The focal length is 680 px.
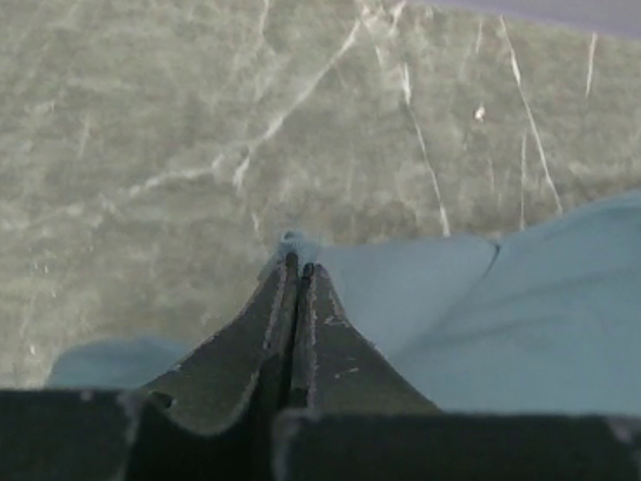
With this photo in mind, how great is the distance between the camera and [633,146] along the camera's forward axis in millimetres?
536

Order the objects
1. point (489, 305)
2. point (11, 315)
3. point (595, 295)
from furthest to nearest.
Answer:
point (595, 295) > point (489, 305) > point (11, 315)

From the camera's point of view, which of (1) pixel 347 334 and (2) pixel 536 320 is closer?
(1) pixel 347 334

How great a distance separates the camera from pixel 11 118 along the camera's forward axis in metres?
0.39

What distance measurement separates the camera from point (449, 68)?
0.50 meters

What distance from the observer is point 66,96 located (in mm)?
403

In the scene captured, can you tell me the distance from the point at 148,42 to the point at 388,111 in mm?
169

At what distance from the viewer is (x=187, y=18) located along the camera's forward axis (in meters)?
0.44

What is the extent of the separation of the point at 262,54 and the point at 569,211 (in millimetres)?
249

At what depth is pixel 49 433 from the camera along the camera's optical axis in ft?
0.11

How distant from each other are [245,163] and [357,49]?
12.7 cm

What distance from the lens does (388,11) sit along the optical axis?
0.50 m

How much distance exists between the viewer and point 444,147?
477 mm

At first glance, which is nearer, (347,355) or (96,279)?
(347,355)

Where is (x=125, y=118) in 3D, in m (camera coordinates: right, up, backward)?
(-0.119, 0.075, -0.411)

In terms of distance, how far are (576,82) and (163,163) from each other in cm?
33.6

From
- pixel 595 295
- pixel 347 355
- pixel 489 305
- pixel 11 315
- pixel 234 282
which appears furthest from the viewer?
pixel 595 295

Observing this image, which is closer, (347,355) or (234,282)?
(347,355)

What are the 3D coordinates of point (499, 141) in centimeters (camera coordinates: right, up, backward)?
(13.2, 7.4, -49.5)

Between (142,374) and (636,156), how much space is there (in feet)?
1.34

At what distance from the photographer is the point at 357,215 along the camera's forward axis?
1.447 feet

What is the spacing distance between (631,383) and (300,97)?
29.6 cm

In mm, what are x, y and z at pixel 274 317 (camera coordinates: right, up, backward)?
(-7, -12, -110)
